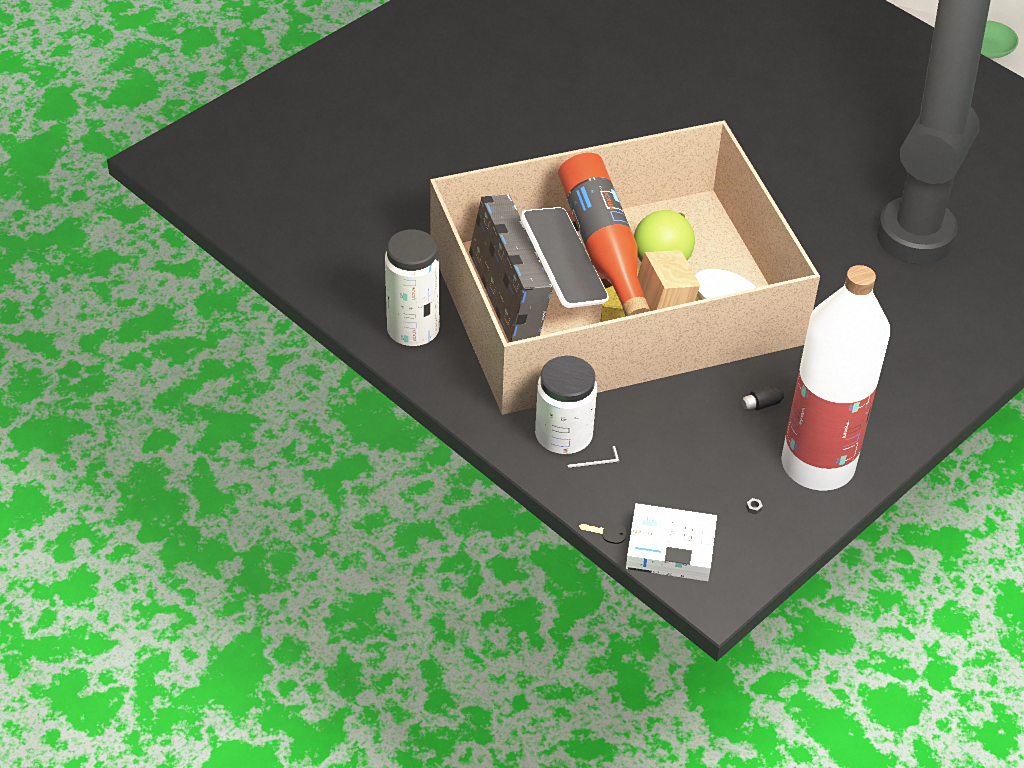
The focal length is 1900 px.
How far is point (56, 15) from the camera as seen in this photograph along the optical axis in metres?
4.199

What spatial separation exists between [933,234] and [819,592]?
0.918m

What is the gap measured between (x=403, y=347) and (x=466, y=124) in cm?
43.1

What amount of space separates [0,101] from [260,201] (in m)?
1.682

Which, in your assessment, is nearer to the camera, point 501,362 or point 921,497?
point 501,362

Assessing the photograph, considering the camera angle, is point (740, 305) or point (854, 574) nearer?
point (740, 305)

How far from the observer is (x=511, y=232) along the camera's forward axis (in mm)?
2360

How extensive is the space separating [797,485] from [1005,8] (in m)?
1.435

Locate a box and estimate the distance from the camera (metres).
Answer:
(671, 542), 2.137 metres

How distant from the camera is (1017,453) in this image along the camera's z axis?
3.427 m

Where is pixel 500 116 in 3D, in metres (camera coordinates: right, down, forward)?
(-0.016, -0.374, 2.660)

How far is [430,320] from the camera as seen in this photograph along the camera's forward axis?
2335 millimetres

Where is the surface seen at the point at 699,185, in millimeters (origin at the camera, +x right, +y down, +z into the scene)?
(251, -266, 2550)

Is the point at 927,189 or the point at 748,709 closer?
the point at 927,189

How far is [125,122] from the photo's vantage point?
3966mm

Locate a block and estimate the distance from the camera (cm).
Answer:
(667, 279), 230.6 cm

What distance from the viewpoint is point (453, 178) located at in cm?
239.7

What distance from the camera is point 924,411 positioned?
7.591 ft

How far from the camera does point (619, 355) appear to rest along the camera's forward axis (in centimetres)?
228.2
